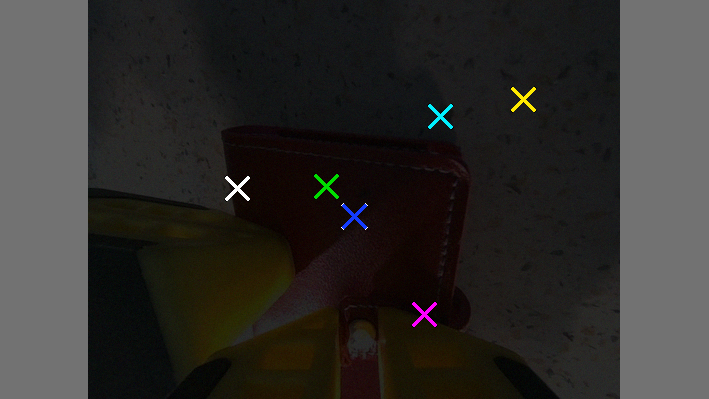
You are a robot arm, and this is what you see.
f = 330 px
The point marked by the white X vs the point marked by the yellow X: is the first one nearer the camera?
no

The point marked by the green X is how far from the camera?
3.4 in

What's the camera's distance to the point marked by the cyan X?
3.2 in

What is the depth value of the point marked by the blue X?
3.3 in

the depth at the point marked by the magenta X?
3.4 in

